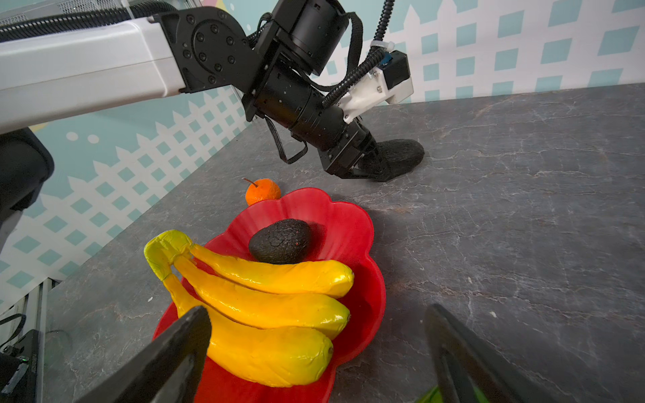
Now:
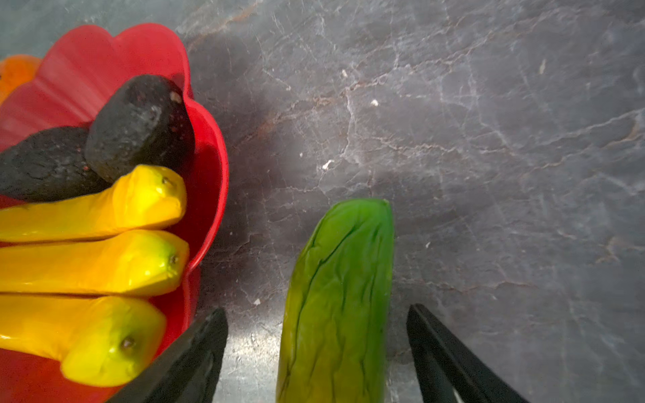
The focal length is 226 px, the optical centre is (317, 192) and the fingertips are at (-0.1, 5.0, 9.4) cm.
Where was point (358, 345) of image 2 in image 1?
out of view
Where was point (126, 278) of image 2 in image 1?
[316, 318]
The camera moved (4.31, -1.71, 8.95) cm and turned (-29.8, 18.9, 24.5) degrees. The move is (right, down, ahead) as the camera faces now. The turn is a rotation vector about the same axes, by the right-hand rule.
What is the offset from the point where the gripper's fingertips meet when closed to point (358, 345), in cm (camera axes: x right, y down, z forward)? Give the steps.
In image 1: out of view, so can't triangulate
Depth ≈ 9.1 cm
Right of the camera ≈ 1.7 cm
Down from the camera ≈ 5.8 cm
From the fingertips = (right, down, depth) − fingertips = (1.7, 5.8, 9.1) − (-0.1, 5.0, 9.4) = (1.8, 0.8, -0.3) cm
Between the fingers? yes
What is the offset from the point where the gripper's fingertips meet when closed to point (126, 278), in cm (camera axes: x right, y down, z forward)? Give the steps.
In image 1: (316, 318)
Lens distortion: small
Corrected for the turn = (316, 318) rotated by (29.8, -18.9, -24.5) degrees = (269, 199)
Disparity in x = 269 − 126 = 143 px
Pixels from centre = 269 − 317 = -48 px
Depth = (focal length × move right − pixels from centre × move ahead) / disparity = (226 × 4.31 − (-48) × 8.95) / 143 = (974.06 − (-429.6)) / 143 = 1403.66 / 143 = 9.8 cm
Right of the camera ≈ -8.3 cm
Down from the camera ≈ 3.5 cm
From the fingertips = (right, down, depth) − fingertips = (-8.3, 3.5, 9.8) − (-0.1, 5.0, 9.4) = (-8.2, -1.5, 0.4) cm
Between the fingers? no
